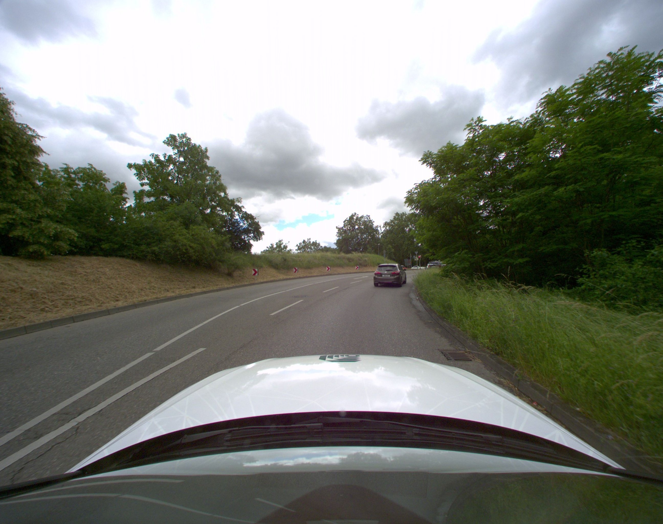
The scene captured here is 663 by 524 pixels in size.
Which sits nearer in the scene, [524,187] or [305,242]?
[524,187]

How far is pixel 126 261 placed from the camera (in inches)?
509

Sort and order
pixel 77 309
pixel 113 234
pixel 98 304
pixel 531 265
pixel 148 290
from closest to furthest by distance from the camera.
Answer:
pixel 77 309
pixel 98 304
pixel 531 265
pixel 148 290
pixel 113 234

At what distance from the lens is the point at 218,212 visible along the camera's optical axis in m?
27.1

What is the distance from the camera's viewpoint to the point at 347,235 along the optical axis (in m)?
71.9

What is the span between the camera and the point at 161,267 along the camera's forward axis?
569 inches

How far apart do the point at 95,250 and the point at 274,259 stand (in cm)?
1675

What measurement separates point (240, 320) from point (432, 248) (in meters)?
9.17

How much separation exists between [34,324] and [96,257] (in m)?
8.16

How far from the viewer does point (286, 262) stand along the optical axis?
29625mm

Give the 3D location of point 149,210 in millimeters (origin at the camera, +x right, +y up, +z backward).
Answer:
(-13398, 3552, -17790)

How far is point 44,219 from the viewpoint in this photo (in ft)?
32.4

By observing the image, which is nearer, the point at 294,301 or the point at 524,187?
the point at 524,187

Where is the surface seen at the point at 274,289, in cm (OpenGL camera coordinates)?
(-363, -168, -1451)

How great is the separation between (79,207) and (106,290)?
18.5 feet

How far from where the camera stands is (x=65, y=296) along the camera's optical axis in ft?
27.1

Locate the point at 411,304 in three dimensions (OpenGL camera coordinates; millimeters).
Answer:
(2728, -1564, -8957)

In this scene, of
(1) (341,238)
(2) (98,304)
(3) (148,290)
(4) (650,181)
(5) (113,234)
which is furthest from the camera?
(1) (341,238)

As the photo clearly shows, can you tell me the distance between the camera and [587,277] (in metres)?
5.20

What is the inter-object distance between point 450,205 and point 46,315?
1150cm

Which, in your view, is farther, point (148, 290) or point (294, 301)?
point (148, 290)

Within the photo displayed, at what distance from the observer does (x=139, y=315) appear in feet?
24.1

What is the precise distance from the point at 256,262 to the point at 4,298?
1744cm
